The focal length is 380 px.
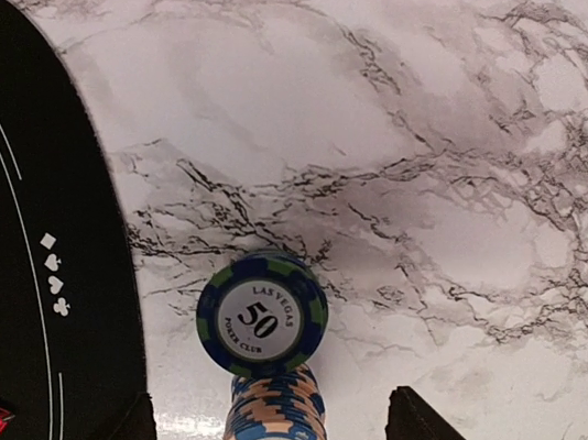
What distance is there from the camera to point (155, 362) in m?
0.16

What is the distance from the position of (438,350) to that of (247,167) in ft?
0.44

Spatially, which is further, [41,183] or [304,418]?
[41,183]

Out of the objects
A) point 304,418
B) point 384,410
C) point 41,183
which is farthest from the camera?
point 384,410

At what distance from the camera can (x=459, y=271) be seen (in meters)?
0.18

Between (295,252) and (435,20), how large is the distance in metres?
0.15

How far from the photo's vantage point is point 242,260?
0.12 meters

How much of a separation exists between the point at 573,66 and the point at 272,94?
206 millimetres

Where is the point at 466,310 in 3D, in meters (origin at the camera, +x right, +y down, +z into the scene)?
(0.091, 0.047, 0.182)

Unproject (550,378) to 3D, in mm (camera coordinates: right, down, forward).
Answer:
(166, 100, 192)

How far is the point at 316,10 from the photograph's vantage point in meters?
0.17

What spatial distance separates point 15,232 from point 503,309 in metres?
0.26

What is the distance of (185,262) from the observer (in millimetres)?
165

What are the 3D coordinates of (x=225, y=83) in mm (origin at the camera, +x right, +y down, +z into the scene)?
(-32, -64, 168)

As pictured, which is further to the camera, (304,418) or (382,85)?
(382,85)

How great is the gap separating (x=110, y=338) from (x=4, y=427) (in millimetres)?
98

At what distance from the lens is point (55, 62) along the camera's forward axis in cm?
15.5

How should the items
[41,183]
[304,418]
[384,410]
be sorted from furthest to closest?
[384,410], [41,183], [304,418]

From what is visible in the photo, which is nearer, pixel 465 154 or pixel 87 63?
pixel 87 63

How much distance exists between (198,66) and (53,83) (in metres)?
0.08

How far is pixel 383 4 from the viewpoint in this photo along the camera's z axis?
17.8cm

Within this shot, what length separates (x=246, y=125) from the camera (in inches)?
6.65

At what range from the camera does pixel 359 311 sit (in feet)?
0.57
